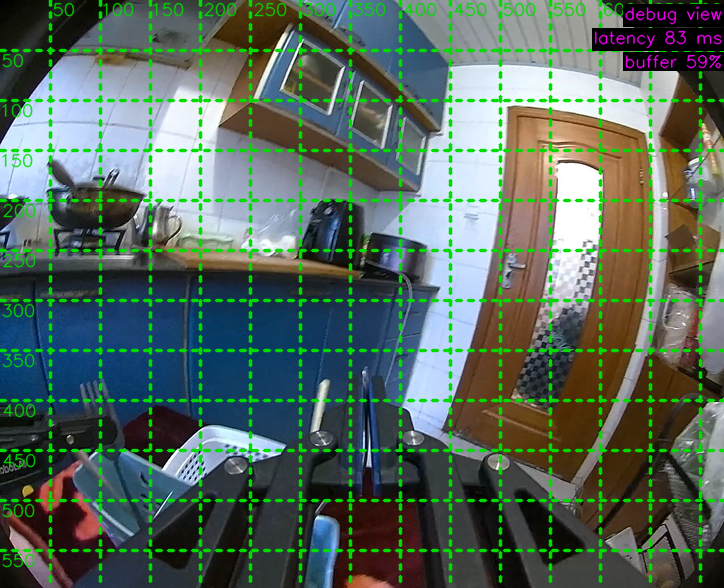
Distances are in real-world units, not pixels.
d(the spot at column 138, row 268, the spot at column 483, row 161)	1.60 m.
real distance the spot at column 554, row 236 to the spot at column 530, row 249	0.15 m.
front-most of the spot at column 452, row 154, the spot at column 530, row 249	The spot at column 530, row 249.
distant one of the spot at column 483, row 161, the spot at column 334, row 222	The spot at column 483, row 161.
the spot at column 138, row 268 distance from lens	0.41 m.
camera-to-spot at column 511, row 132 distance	1.14 m.
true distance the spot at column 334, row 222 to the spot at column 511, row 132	1.14 m.
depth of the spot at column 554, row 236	1.10 m.
